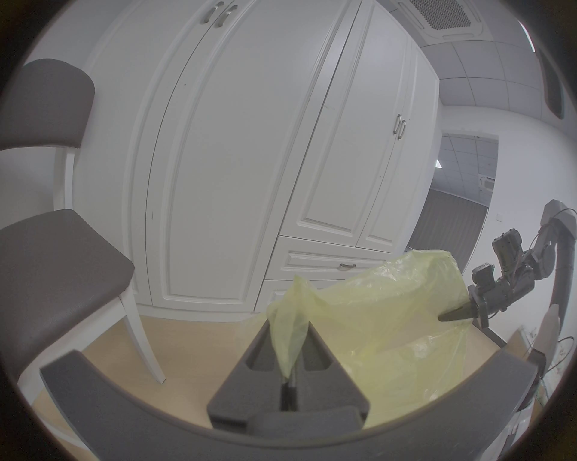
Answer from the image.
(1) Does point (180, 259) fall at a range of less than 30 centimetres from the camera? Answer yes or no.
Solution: no
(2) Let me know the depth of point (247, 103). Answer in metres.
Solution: 0.325 metres.
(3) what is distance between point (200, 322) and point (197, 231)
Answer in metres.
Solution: Roughly 0.416 metres in a straight line.
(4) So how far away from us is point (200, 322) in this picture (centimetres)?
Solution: About 53.7 centimetres.
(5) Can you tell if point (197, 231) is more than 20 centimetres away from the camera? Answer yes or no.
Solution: yes
